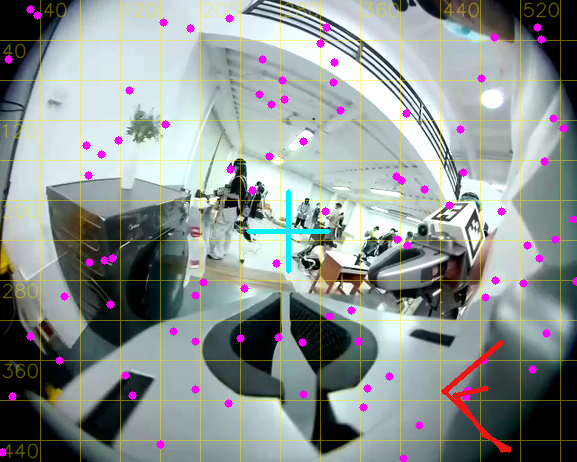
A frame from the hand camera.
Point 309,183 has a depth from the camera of 15.8 ft.
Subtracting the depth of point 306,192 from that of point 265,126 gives -6.6 ft.
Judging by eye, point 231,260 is 7.0 ft from the camera.
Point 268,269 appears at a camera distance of 7.4 ft.
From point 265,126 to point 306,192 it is 8.7 ft.
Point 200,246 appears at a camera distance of 3.9 ft.
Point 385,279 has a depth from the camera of 0.4 ft.
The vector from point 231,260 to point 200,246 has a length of 3.3 ft.
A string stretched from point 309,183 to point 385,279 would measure 16.6 ft.
